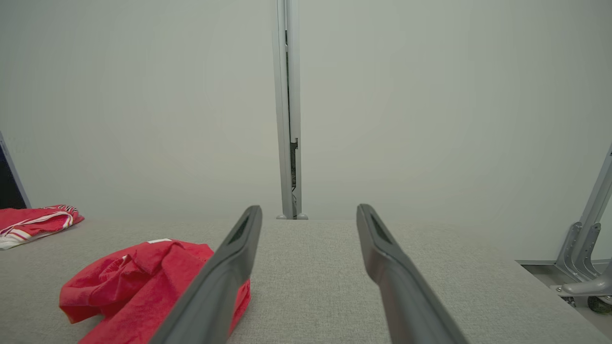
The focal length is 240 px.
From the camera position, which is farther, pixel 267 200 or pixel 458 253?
pixel 267 200

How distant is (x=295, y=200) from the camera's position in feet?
2.740

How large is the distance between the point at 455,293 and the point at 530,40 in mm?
788

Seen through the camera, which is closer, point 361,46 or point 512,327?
point 512,327

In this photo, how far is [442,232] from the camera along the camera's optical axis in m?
0.447

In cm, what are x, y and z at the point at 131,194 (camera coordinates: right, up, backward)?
(-63.4, -1.4, -84.1)

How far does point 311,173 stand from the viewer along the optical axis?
79.4 centimetres

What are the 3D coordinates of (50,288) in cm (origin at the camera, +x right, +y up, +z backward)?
(-39.2, -15.1, -33.9)

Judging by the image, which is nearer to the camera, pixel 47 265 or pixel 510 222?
pixel 47 265

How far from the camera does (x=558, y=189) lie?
76.2cm

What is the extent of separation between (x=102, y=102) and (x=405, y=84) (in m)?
0.961

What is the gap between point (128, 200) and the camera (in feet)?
2.784

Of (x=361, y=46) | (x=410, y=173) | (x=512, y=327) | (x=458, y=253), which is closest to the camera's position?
(x=512, y=327)

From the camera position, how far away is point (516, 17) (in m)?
0.619

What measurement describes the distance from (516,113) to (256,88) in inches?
31.35

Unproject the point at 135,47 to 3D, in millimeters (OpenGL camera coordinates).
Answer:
(-518, 432, -692)

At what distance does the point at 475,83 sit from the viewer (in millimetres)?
680

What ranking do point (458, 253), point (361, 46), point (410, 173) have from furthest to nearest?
point (410, 173)
point (361, 46)
point (458, 253)

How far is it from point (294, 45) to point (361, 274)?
25.35 inches

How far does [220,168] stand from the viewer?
795mm

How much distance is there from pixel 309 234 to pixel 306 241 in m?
0.032

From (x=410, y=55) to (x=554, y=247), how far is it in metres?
0.880

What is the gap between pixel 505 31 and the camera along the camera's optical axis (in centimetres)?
63.2
